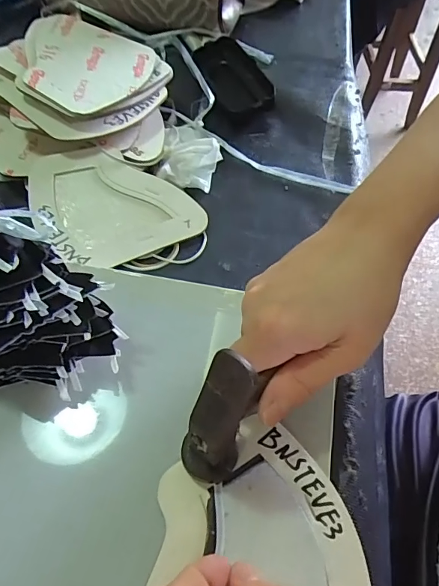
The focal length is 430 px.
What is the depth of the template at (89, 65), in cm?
39.7
